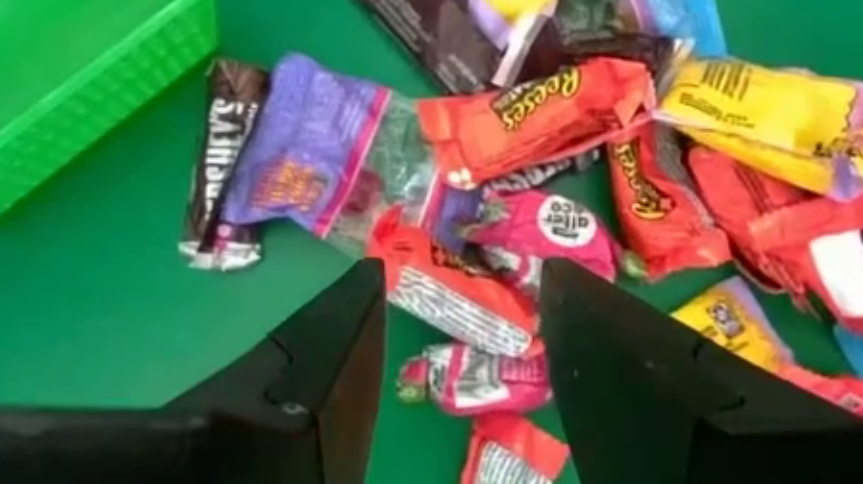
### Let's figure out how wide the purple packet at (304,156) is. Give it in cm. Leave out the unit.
4

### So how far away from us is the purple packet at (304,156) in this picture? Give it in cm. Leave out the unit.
23

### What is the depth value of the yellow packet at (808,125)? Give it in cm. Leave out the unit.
21

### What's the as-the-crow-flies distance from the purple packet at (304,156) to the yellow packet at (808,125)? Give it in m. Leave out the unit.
0.17

